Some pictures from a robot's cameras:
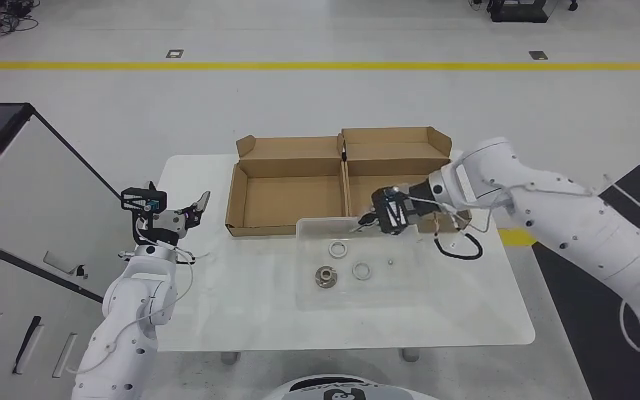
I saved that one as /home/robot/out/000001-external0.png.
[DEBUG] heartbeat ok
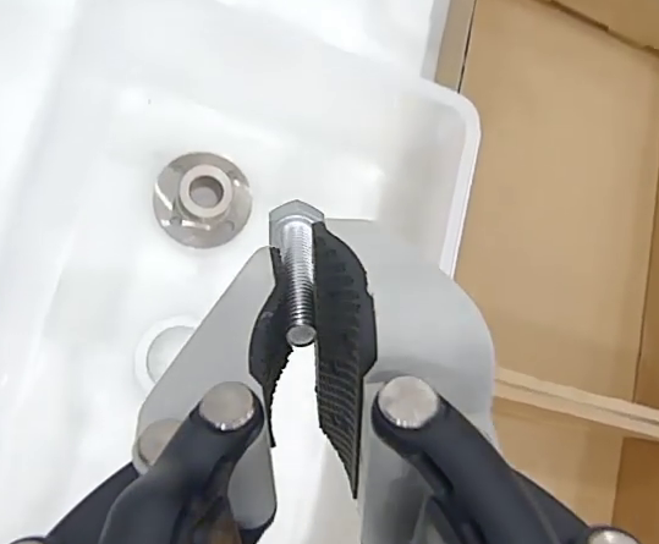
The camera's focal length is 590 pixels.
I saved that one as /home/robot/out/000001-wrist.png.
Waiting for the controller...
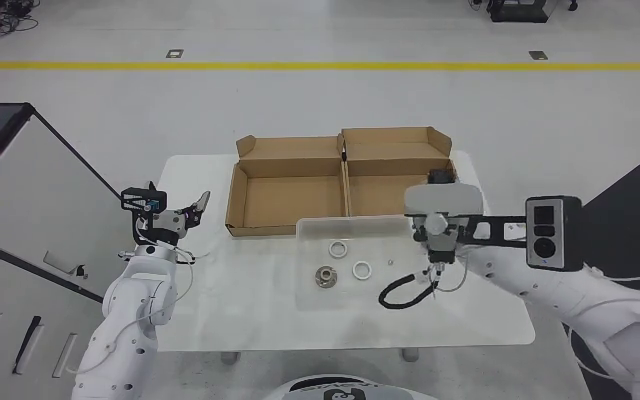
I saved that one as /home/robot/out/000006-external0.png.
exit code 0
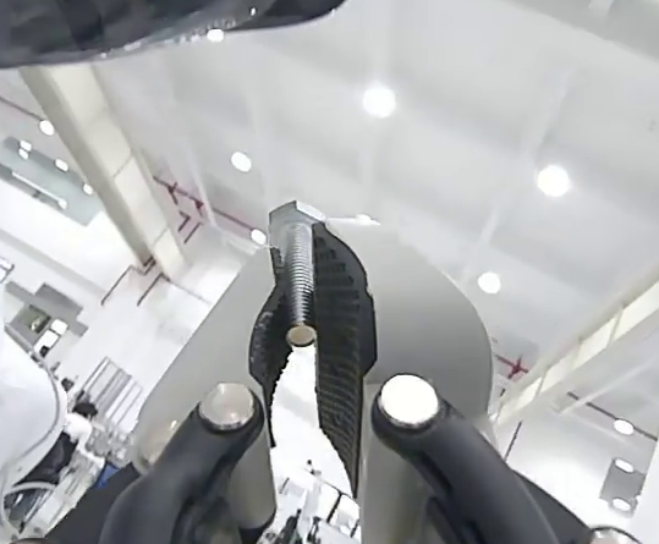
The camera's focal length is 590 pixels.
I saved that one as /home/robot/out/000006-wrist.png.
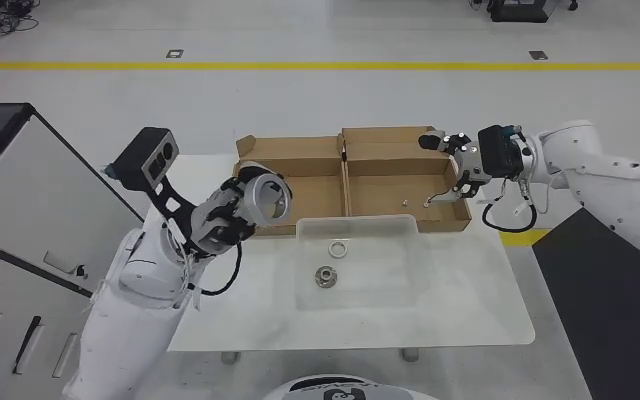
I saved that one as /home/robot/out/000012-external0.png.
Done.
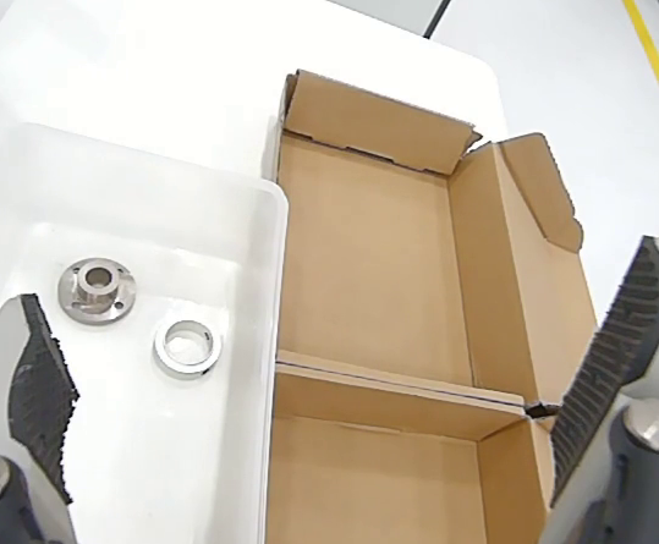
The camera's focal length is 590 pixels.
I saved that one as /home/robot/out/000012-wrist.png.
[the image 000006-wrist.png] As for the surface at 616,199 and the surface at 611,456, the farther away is the surface at 611,456.
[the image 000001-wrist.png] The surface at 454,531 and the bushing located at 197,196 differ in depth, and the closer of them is the surface at 454,531.
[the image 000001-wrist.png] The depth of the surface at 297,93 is 33.3 centimeters.
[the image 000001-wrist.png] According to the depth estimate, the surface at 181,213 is 33.4 centimeters from the camera.
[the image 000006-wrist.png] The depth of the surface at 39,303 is 812.7 centimeters.
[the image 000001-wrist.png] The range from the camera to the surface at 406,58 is 39.9 centimeters.
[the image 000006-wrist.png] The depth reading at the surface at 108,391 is 754.2 centimeters.
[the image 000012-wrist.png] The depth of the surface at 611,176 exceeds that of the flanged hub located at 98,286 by 162.4 centimeters.
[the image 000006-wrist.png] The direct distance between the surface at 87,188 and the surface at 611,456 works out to 809.7 centimeters.
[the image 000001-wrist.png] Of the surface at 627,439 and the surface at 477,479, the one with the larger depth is the surface at 627,439.
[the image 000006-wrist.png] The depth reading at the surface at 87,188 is 831.3 centimeters.
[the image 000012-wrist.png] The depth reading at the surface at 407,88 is 75.0 centimeters.
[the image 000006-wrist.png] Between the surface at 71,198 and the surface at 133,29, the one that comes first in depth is the surface at 133,29.
